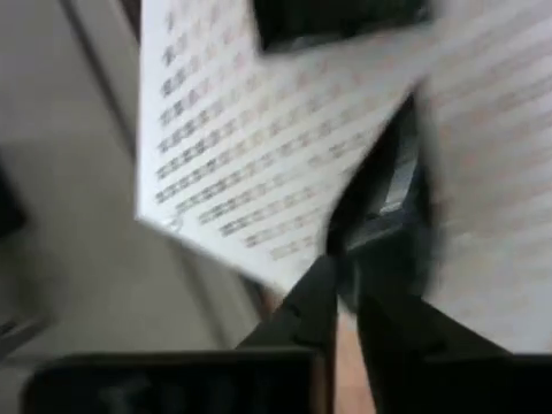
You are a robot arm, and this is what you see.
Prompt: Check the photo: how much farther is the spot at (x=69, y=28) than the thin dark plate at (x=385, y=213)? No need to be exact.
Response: 158 cm

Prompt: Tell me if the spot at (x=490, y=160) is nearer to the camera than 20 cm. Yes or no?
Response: Yes

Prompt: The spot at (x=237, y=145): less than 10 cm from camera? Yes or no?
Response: No

